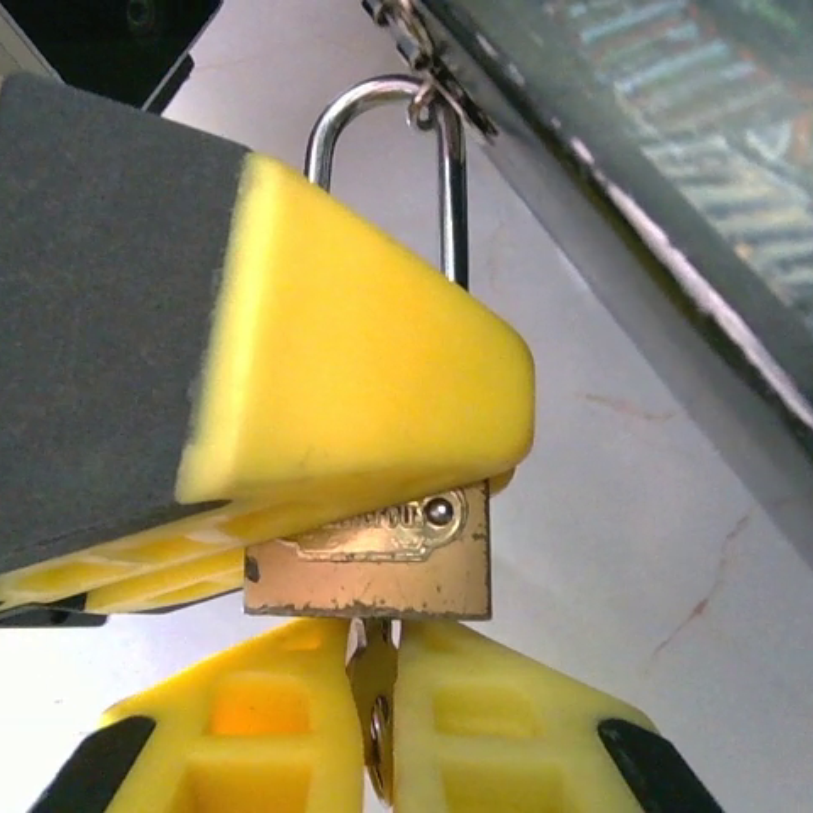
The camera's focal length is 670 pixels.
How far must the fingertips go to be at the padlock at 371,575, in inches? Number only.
0.9
